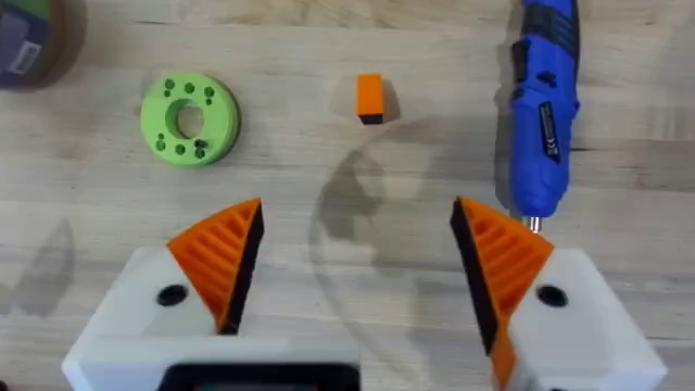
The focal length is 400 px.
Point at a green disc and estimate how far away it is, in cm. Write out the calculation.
Pixel: (181, 88)
Edges: (140, 119), (239, 119)
Span in pixels = 239 - 140 = 99 px
True span ≈ 9.2 cm
Distance = focal length × true span / span in pixels = 400 × 9.2 / 99 = 37.2 cm
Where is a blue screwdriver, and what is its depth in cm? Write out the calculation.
Pixel: (546, 48)
Edges: (513, 115), (575, 116)
Span in pixels = √((575 - 513)² + (116 - 115)²) = 62 px
True span ≈ 4.9 cm
Distance = focal length × true span / span in pixels = 400 × 4.9 / 62 = 31.6 cm
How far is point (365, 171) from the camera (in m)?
0.381
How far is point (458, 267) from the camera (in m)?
0.381
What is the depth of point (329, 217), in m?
0.387
